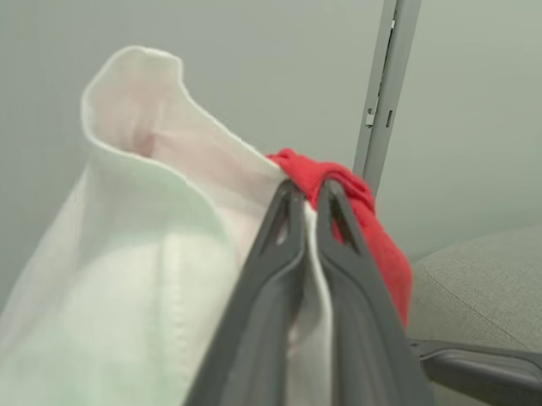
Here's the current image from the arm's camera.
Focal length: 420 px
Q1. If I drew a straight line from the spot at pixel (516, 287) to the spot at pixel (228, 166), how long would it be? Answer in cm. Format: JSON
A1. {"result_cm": 55.0}

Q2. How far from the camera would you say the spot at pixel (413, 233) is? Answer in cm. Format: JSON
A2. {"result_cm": 98.0}

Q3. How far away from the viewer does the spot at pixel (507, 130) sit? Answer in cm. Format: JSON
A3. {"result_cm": 97.5}

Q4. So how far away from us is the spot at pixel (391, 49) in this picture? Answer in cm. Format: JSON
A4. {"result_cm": 73.2}

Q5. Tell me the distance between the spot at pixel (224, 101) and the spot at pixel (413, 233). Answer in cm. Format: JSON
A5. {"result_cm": 58.4}

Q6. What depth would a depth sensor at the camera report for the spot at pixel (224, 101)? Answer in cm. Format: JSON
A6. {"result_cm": 62.8}

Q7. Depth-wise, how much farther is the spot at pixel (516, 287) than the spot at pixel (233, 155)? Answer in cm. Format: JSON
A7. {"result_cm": 41.9}

